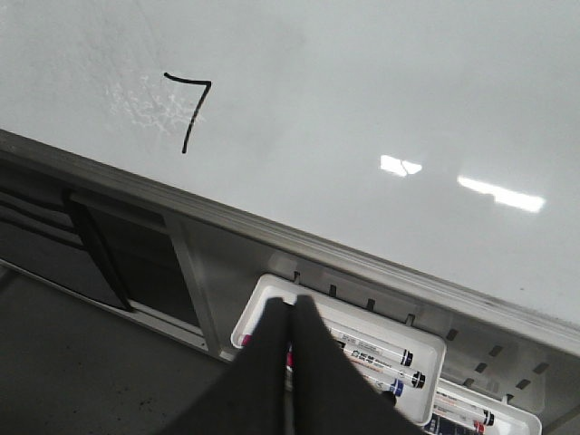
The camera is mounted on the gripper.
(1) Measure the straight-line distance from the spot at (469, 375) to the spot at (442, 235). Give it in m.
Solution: ~0.238 m
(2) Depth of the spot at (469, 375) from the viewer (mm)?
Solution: ~470 mm
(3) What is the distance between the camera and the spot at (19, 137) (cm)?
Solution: ~41.0 cm
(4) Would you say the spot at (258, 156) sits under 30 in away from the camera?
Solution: yes
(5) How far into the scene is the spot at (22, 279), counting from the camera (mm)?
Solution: ~1303 mm
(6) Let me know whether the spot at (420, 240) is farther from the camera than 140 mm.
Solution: yes
